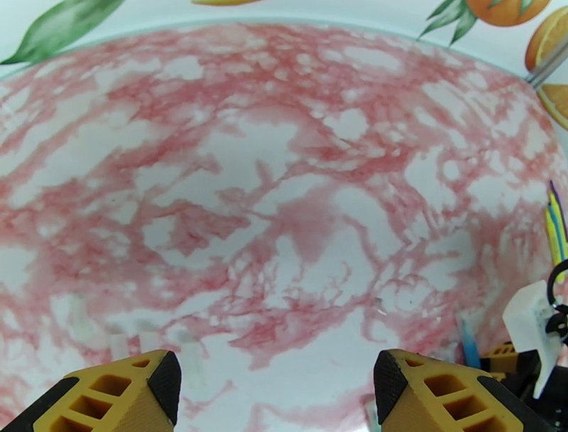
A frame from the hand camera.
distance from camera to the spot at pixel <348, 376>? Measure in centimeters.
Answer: 22.1cm.
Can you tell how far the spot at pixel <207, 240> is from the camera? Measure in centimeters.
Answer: 23.7cm.
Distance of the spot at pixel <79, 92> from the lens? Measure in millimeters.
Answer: 258mm.
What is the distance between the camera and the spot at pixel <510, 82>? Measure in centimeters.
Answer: 42.1cm.
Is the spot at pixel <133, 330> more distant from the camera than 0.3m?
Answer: No.
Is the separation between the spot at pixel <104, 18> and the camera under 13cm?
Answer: No.
